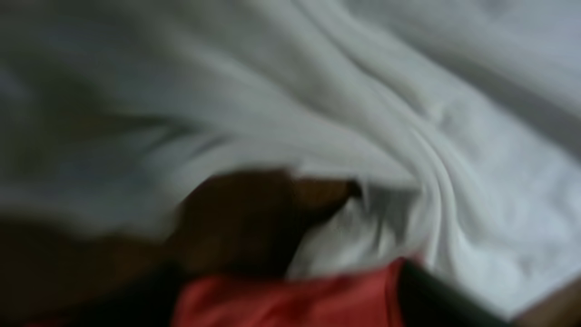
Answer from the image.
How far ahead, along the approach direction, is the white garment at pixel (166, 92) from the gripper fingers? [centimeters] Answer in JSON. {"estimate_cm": 5}
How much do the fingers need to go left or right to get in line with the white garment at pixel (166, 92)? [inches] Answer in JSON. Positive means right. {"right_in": -2}
